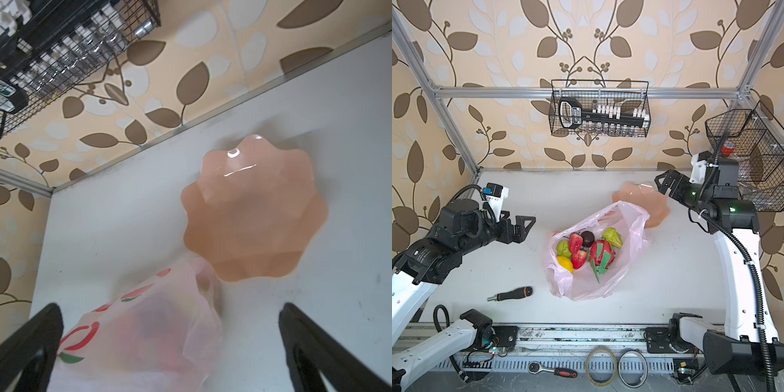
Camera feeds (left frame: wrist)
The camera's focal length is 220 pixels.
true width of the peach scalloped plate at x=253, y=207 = 23.1 centimetres
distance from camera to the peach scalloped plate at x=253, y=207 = 43.4 centimetres
